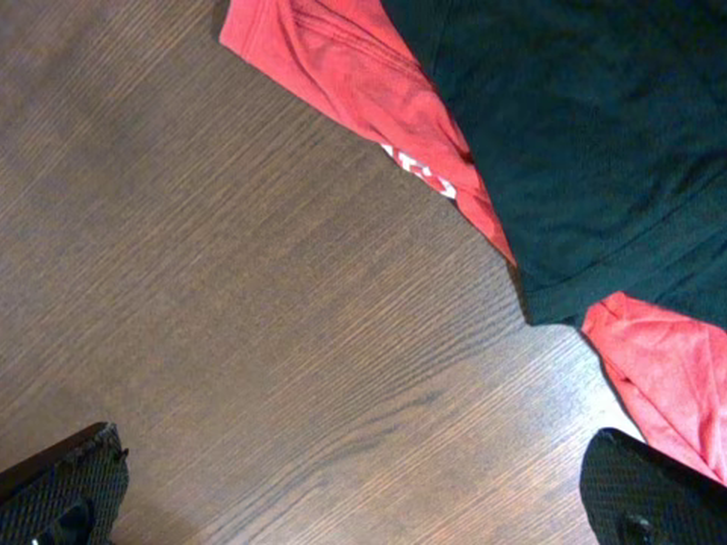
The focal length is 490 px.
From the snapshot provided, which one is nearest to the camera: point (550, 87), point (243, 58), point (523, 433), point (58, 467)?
point (58, 467)

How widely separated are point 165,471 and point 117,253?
6.06 inches

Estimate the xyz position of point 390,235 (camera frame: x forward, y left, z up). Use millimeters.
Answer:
(311, -17, 23)

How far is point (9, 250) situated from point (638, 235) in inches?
15.56

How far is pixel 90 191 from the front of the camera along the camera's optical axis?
1.036ft

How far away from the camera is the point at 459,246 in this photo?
310 mm

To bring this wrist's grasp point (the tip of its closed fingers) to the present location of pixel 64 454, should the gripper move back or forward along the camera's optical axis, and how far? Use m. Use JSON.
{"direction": "back", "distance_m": 0.019}

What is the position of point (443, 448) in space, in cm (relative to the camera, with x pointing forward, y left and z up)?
(32.6, -5.3, -11.7)

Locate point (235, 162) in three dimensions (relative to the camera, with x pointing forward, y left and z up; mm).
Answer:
(310, 81, 70)

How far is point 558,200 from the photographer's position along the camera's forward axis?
28.0 cm

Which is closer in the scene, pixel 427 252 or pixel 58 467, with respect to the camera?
pixel 58 467

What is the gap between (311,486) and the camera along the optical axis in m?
0.334

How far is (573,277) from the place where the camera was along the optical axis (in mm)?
288

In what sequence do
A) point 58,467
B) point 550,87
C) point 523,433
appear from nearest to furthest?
point 58,467 → point 550,87 → point 523,433

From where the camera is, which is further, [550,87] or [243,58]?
[243,58]

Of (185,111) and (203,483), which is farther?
(203,483)

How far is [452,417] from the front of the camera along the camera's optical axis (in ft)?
1.062

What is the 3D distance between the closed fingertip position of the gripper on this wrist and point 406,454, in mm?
251

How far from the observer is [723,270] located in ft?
0.924

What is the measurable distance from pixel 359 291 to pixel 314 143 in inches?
3.85

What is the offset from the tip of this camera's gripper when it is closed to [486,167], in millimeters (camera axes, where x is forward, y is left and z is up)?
(186, -72, 94)

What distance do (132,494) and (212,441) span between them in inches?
2.86

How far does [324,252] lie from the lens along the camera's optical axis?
0.314m

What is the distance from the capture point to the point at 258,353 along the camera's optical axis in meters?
0.324

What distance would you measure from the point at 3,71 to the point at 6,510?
348 millimetres

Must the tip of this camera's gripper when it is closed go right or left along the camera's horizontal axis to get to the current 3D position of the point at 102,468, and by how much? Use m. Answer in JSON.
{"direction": "left", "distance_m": 0.044}

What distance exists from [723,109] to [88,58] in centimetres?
37.6
